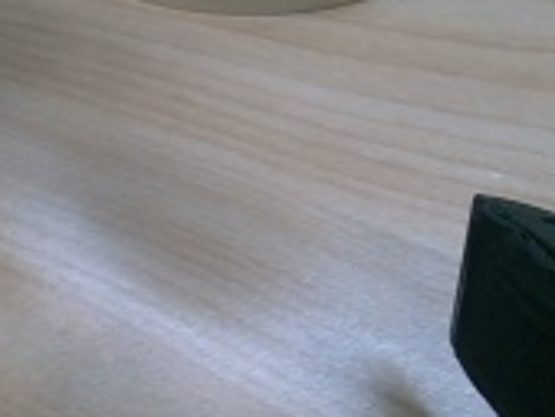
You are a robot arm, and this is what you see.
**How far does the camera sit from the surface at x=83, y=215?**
13.1 centimetres.

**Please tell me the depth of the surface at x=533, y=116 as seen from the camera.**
15.3 centimetres.

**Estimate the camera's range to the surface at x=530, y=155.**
14.8 centimetres.

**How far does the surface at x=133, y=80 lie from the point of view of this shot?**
15.0 centimetres.

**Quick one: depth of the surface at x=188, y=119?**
14.6 centimetres.

